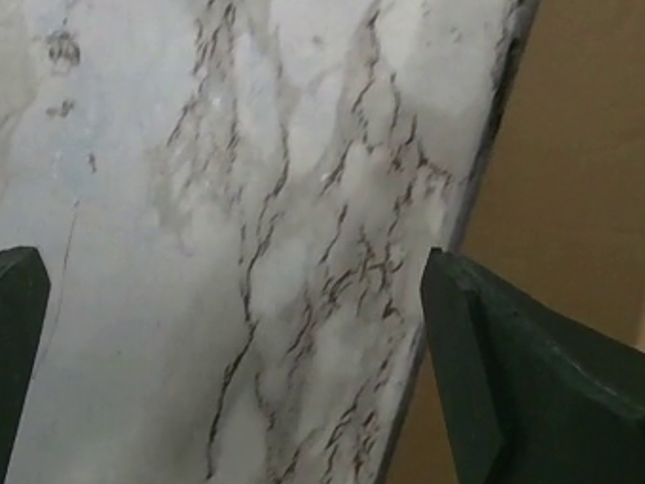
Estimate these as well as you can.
Query: Give me the depth of the spot at pixel 549,264.
[A] 67.6cm [B] 28.7cm [C] 18.7cm [D] 44.1cm
Result: C
Query: Determine whether the spot at pixel 101,118 or the spot at pixel 442,92 is closer to the camera.
[A] the spot at pixel 101,118 [B] the spot at pixel 442,92
Result: A
Query: What depth does the camera see the spot at pixel 306,338 at?
[A] 19.0cm [B] 8.7cm
Result: A
Query: Is the spot at pixel 90,156 nearer the camera than the spot at pixel 266,171, or is it the reverse?
[A] the spot at pixel 266,171 [B] the spot at pixel 90,156
Result: B
Query: For this image, determine the depth of the spot at pixel 516,338.
[A] 10.2cm [B] 7.3cm
Result: A
Query: How far apart are the spot at pixel 549,264 and the spot at pixel 442,92 in real space, point to point?
[A] 26.7cm [B] 15.9cm [C] 5.6cm [D] 9.5cm
Result: C
